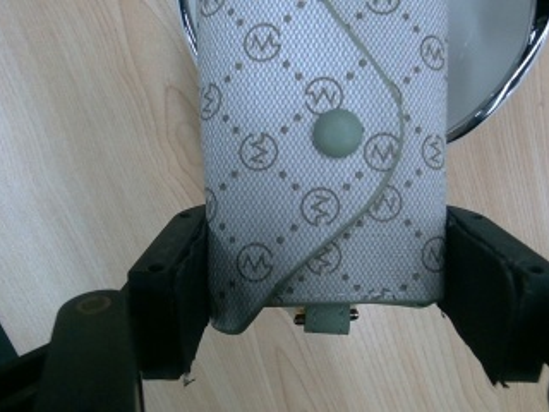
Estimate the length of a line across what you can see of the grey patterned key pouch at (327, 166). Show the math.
Physical size: about 5.2 cm
Edges: (205, 166), (443, 166)
Apparent size = 443 - 205 = 238 px
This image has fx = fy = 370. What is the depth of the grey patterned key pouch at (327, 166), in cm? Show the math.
Distance = focal length * physical size / apparent size = 370 * 5.2 / 238 = 8.1 cm
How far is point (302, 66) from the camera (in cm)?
7.6
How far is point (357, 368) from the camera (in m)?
0.24
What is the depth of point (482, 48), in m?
0.13
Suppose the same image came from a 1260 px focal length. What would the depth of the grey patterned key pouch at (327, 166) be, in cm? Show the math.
Distance = focal length * physical size / apparent size = 1260 * 5.2 / 238 = 27.5 cm
